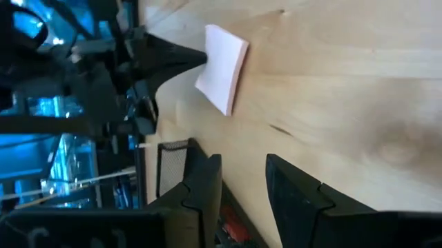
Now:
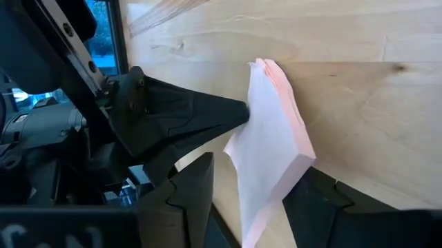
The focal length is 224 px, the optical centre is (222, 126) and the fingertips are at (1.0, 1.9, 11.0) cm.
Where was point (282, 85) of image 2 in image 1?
[226, 31]
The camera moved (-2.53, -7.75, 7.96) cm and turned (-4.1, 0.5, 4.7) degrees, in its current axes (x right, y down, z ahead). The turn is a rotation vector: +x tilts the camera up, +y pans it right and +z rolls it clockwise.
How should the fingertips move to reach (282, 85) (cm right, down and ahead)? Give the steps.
Same point in image 1: (226, 31)
Lens distortion: small
With the camera's turn undone = (226, 31) rotated by (4.1, -0.5, -4.7) degrees = (215, 12)
Shift in y = 12 − 85 = -73 px
Pixels from centre = 12 − 126 = -114 px
Depth = (focal length × move down − pixels from centre × move ahead) ÷ shift = (224 × (-7.75) − (-114) × 7.96) ÷ (-73) = (-1736 − (-907.44)) ÷ (-73) = -828.56 ÷ (-73) = 11.4 cm
Right of the camera = (x − centre x) × depth ÷ focal length = (282 − 222) × 11.4 ÷ 224 = 3.1 cm
Down from the camera = (y − centre y) × depth ÷ focal length = (85 − 126) × 11.4 ÷ 224 = -2.1 cm
From the fingertips = (right, down, depth) − fingertips = (3.1, -2.1, 11.4) − (1.0, 1.9, 11.0) = (2.1, -4.0, 0.4) cm
Between the fingers? no
